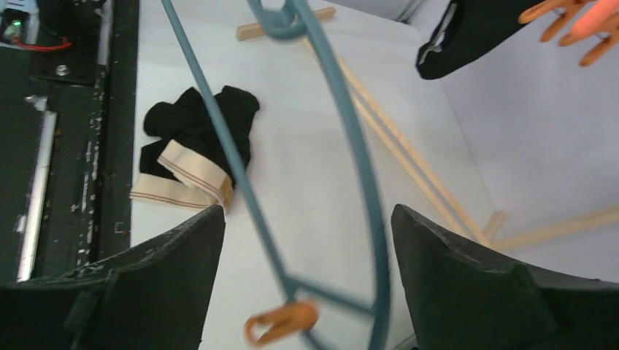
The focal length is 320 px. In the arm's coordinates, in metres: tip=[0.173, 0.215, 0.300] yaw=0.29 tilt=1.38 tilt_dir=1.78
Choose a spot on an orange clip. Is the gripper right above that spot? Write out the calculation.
Orange clip: pixel (527, 14)
Where the gripper would land: (222, 287)
Offset right in the picture ≈ 0.241 m
Offset up in the picture ≈ 0.247 m
Picture right, in the arm's axes = (cos(yaw), sin(yaw)) = (cos(0.29), sin(0.29)) = (0.958, 0.286)
Picture up, in the arm's axes = (-sin(yaw), cos(yaw)) = (-0.286, 0.958)
Move = offset right × picture right + offset up × picture up = 0.241 × (0.958, 0.286) + 0.247 × (-0.286, 0.958) = (0.160, 0.306) m
Goal = tip + move = (0.173, 0.215) + (0.160, 0.306) = (0.333, 0.521) m
Length of the move = √(0.160² + 0.306²) = 0.345 m
Lined up (within 0.02 m)? 0.345 ≥ 0.02, so no
